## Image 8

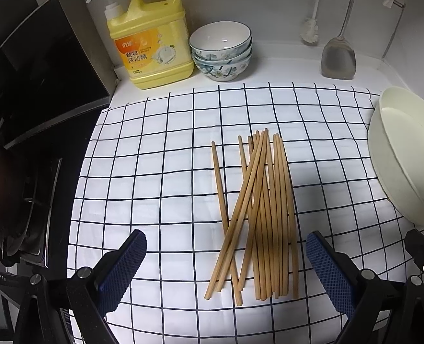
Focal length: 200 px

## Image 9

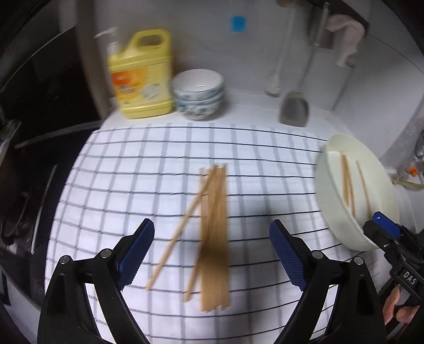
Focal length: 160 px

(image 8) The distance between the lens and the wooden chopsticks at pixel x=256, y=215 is two hundred fifty-two millimetres.
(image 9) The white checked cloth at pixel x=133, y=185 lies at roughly two hundred seventy millimetres from the camera.
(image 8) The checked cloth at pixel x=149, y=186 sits two hundred ninety-four millimetres from the camera.
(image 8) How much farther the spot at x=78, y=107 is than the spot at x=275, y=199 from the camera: one hundred forty-eight millimetres.
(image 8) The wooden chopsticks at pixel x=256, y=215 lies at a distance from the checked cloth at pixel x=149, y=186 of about one hundred sixty-three millimetres.
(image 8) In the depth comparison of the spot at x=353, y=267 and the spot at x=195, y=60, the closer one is the spot at x=353, y=267.
